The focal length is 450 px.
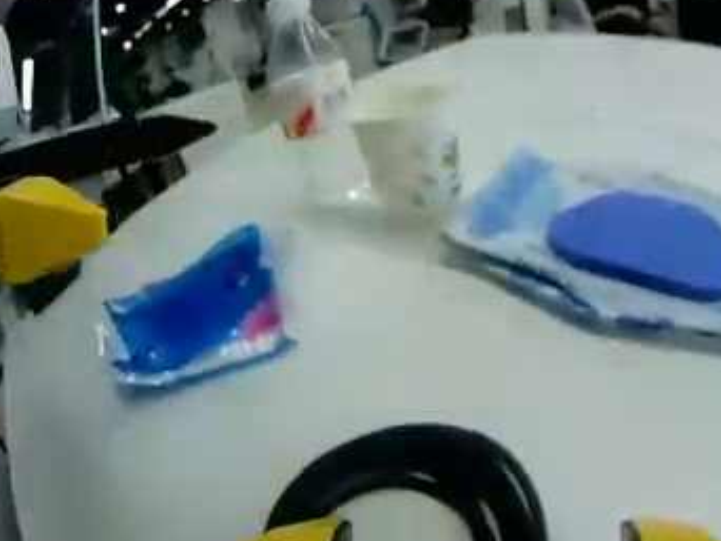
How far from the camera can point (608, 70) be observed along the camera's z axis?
0.518 m

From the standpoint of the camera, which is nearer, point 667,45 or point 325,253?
point 325,253

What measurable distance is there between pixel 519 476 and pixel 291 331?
0.152 meters

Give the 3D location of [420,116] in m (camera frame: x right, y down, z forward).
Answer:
(0.030, -0.089, 0.246)

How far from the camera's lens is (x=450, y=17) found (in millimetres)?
2625

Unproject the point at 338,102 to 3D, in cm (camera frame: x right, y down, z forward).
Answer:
(-2.2, -12.3, 31.5)

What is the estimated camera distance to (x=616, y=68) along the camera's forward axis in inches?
20.69

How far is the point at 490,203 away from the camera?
0.252 m

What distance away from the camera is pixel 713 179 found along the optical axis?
241 mm

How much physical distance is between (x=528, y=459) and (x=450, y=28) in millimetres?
3064

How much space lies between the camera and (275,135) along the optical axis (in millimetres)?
640

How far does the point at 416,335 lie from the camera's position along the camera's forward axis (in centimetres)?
21.2

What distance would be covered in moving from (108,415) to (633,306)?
1.018 feet

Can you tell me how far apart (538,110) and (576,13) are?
6.881ft

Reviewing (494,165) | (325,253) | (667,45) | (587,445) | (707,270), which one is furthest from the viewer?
(667,45)

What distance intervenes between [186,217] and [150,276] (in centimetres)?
11.1

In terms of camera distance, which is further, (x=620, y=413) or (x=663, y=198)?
(x=663, y=198)

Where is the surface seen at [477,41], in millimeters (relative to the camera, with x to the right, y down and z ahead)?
(236, -547, 930)

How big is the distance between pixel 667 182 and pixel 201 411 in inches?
11.93

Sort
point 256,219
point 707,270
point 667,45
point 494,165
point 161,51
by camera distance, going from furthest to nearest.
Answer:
point 161,51, point 667,45, point 256,219, point 494,165, point 707,270

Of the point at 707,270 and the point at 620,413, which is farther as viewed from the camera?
the point at 707,270

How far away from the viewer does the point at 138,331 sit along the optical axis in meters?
0.265

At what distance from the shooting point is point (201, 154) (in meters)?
1.957
